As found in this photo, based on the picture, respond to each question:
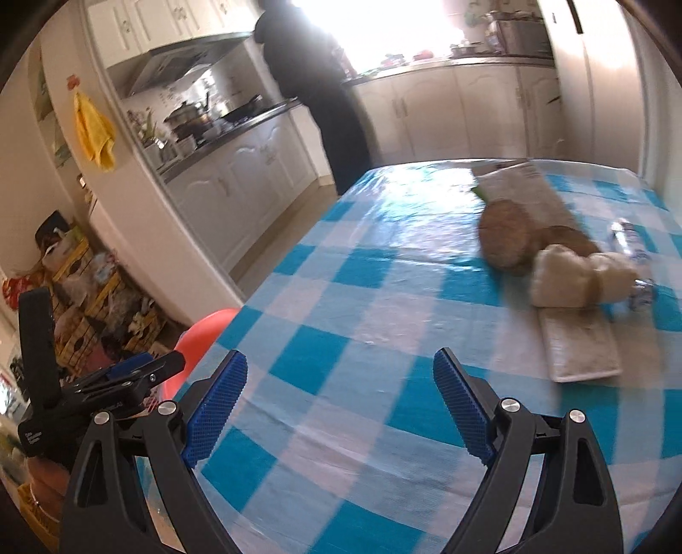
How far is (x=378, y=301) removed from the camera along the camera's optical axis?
0.233 m

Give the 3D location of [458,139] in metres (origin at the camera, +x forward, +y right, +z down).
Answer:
(1.406, 0.751, -0.930)

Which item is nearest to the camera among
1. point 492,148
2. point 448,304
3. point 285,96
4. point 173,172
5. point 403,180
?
point 448,304

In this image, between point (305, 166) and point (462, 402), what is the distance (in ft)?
7.046

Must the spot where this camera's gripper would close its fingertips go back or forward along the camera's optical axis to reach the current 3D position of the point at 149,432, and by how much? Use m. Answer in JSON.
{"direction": "back", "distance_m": 0.078}

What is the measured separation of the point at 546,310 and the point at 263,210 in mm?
1699

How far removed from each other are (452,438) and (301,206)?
1.994 meters

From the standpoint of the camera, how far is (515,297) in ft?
0.598

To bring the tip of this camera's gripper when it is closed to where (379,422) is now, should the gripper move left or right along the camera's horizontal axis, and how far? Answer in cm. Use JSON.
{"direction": "right", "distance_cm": 2.3}

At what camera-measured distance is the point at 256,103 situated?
1.626m

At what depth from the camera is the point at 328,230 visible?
0.361 meters

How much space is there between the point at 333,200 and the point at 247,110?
977mm

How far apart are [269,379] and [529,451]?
200 millimetres

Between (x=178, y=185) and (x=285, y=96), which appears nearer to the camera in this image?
(x=178, y=185)

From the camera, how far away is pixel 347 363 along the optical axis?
19.7 cm

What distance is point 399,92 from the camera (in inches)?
52.32

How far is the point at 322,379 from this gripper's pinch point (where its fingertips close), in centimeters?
7.6

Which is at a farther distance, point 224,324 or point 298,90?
point 298,90

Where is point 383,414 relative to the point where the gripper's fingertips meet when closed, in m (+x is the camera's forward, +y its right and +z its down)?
(0.028, 0.025, 0.051)

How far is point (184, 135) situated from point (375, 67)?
1523 millimetres

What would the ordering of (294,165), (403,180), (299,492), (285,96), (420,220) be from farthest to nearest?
1. (294,165)
2. (285,96)
3. (403,180)
4. (420,220)
5. (299,492)

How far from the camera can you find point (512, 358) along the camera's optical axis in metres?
0.150

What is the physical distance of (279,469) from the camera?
0.476 ft

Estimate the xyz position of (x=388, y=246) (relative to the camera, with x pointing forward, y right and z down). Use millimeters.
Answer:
(288, 51, -40)

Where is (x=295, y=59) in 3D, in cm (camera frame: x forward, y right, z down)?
(99.8, -25.3, -118.0)

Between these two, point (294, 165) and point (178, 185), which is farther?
point (294, 165)

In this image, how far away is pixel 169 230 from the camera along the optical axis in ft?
2.802
